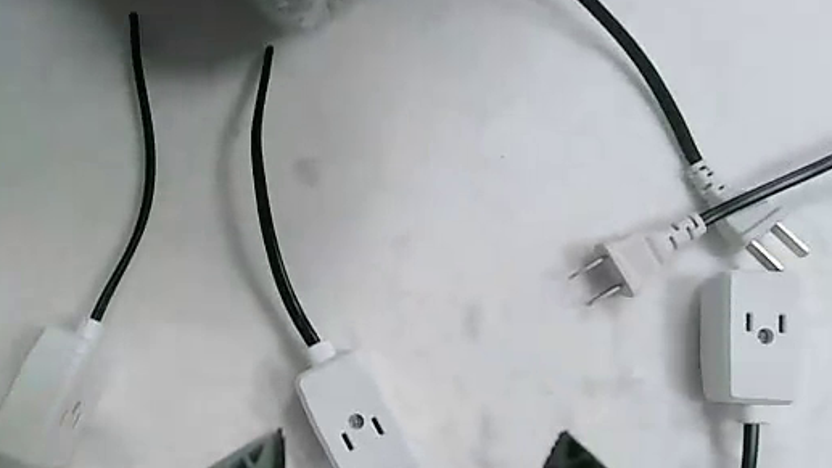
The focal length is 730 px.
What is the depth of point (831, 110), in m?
0.281
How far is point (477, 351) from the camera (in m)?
0.275
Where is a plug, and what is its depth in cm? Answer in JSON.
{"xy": [359, 435], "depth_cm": 25.8}
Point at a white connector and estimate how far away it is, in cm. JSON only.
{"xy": [636, 258], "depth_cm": 27.0}
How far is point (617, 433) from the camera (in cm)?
27.5
